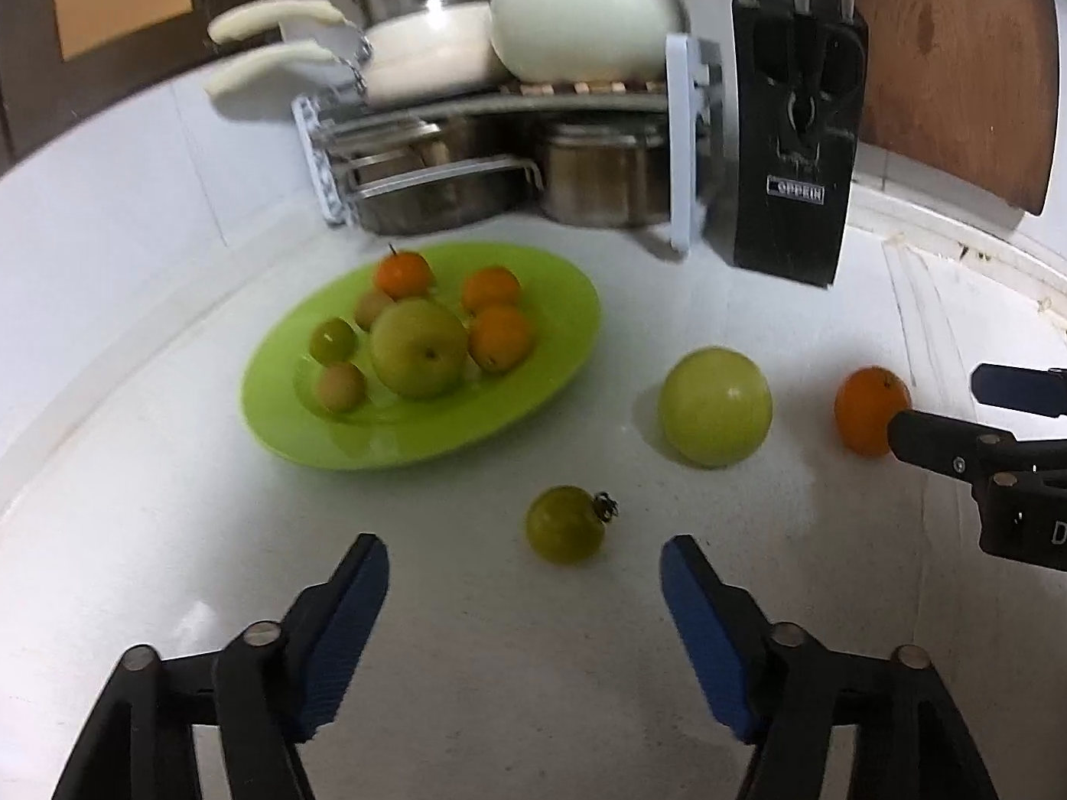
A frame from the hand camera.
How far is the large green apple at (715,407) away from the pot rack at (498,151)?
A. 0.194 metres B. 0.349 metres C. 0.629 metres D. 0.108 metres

B

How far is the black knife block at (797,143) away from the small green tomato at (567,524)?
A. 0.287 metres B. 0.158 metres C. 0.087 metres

A

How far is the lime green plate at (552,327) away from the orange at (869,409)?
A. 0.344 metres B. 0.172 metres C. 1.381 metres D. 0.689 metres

B

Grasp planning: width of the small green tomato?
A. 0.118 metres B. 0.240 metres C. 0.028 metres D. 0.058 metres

C

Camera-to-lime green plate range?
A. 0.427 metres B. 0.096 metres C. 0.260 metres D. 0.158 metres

C

